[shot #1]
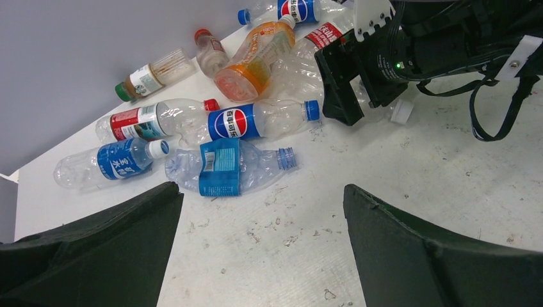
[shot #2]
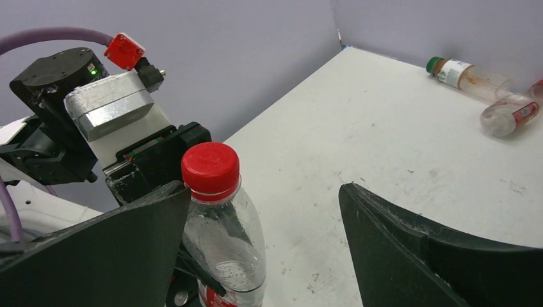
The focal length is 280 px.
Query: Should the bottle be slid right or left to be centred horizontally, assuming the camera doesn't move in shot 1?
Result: right
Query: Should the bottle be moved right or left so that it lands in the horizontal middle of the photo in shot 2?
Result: left
